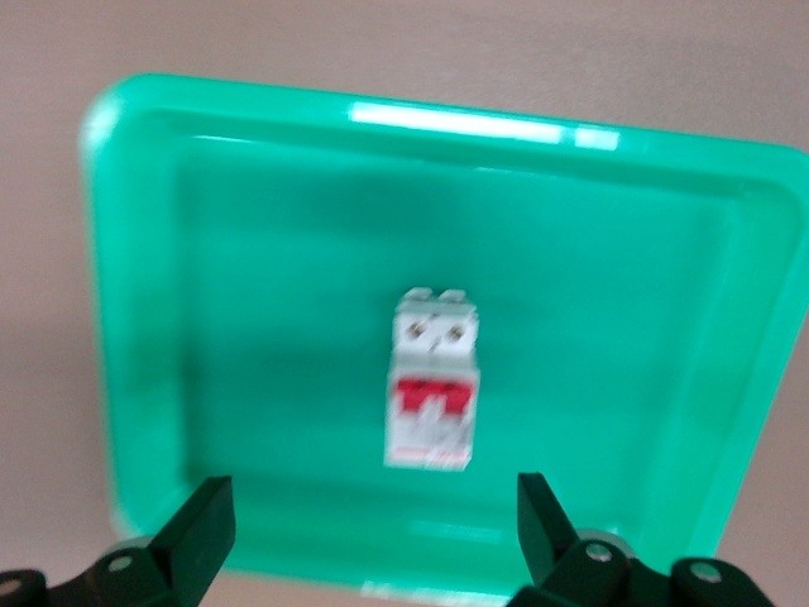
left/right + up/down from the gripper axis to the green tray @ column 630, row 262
right by 12 cm and up by 7 cm
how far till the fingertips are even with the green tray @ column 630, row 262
9 cm
